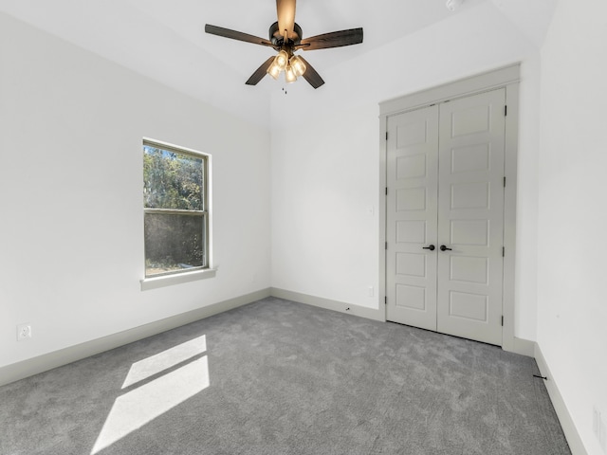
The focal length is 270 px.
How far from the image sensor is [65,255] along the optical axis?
2.37 metres

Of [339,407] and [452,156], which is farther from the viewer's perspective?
[452,156]

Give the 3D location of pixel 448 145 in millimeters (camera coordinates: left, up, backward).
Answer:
(-1582, 897, -2904)

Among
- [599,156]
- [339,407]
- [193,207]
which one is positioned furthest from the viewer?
[193,207]

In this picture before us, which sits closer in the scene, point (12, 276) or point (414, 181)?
point (12, 276)

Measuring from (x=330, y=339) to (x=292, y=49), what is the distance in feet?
9.36

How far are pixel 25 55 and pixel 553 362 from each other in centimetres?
474

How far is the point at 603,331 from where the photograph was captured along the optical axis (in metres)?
1.21

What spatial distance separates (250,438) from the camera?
61.2 inches

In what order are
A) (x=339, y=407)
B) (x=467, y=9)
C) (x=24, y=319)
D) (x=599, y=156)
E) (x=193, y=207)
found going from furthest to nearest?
(x=193, y=207) → (x=467, y=9) → (x=24, y=319) → (x=339, y=407) → (x=599, y=156)

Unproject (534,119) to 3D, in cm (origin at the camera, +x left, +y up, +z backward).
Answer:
(-212, 99, -244)

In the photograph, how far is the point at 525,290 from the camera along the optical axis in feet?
8.24

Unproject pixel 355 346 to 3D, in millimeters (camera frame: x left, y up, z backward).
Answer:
(-531, -1223, -2729)

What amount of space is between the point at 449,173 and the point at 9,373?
4.34 m

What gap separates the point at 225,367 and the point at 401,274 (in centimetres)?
220

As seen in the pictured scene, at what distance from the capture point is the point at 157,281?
3.04 meters

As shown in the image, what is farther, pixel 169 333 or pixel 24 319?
pixel 169 333

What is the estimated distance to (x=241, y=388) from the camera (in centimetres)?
203

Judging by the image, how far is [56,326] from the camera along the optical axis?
91.4 inches

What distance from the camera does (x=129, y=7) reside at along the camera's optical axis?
268 centimetres

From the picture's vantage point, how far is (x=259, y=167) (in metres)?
4.35

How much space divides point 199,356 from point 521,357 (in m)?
3.00

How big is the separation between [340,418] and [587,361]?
54.5 inches
